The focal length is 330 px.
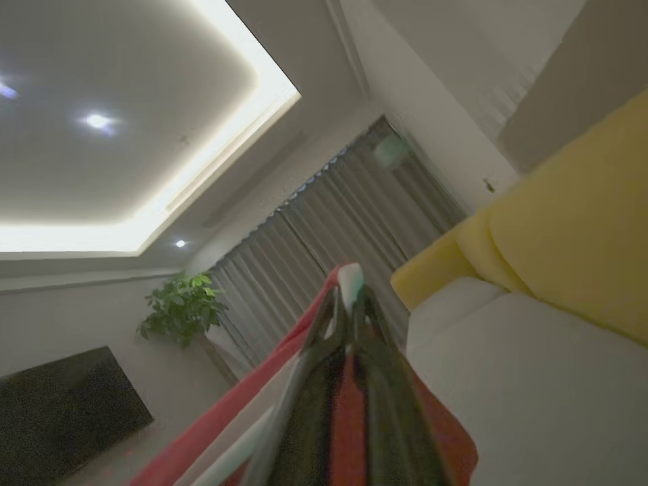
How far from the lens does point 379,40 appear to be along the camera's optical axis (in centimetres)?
199.4

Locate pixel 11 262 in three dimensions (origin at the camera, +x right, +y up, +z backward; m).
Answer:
(-2.189, -0.136, -2.395)

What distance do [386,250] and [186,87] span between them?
89.38 inches

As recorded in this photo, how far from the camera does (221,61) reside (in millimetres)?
2393

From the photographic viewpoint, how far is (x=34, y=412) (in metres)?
1.95

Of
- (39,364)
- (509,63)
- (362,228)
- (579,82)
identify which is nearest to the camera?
(579,82)

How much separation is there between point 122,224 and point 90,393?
148.8 centimetres

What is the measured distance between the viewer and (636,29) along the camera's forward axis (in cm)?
56.8

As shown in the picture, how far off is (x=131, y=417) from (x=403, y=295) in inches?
87.56

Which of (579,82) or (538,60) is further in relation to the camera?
(538,60)

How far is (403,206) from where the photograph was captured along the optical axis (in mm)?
3500

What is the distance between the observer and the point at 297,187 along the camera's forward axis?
12.521 feet

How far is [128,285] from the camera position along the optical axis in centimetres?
331.0

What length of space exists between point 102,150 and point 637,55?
2804mm

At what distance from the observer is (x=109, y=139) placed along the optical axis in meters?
2.38

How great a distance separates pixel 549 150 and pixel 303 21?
196.2cm

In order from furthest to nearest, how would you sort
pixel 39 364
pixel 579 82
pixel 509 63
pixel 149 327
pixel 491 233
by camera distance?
pixel 149 327
pixel 39 364
pixel 509 63
pixel 491 233
pixel 579 82

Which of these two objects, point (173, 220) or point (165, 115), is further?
point (173, 220)

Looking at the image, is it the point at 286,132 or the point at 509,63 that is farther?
the point at 286,132

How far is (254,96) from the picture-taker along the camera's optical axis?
9.331 ft

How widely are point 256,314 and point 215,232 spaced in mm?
1101

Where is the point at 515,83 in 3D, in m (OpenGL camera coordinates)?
(0.840, 0.702, -1.448)

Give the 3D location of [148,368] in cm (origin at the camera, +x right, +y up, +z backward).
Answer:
(-149.7, -108.0, -285.1)
